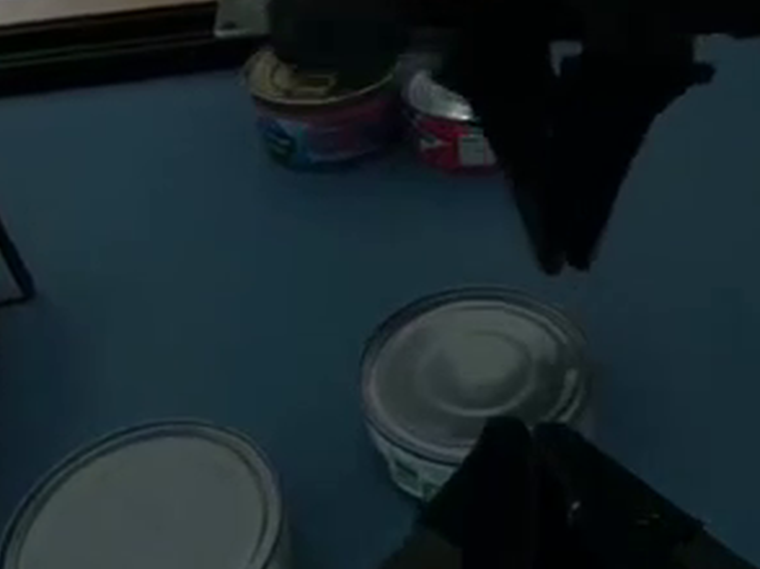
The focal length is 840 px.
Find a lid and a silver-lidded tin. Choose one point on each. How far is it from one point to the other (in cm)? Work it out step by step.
Lid: pixel (143, 531), depth ~ 25.3 cm
Silver-lidded tin: pixel (476, 355), depth ~ 29.5 cm
Difference across the image ~ 11.4 cm
Depth difference = 29.5 - 25.3 = 4.2 cm
Total distance = sqrt(difference across the image**2 + depth difference**2) = sqrt(11.4**2 + 4.2**2) = 12.1 cm
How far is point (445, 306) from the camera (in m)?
0.312
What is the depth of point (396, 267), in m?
0.391
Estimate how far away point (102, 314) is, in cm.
37.8
